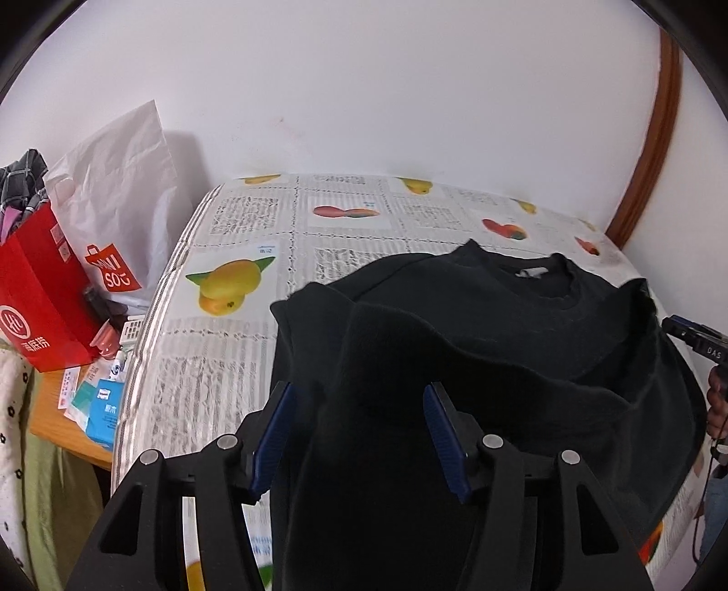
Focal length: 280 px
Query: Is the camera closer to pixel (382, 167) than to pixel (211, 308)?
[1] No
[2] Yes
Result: 1
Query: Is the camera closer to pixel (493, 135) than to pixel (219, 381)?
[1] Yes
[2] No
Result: 2
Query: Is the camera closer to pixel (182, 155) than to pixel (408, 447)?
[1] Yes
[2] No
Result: 2
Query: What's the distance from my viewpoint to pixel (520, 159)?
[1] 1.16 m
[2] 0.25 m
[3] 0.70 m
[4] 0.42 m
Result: 4
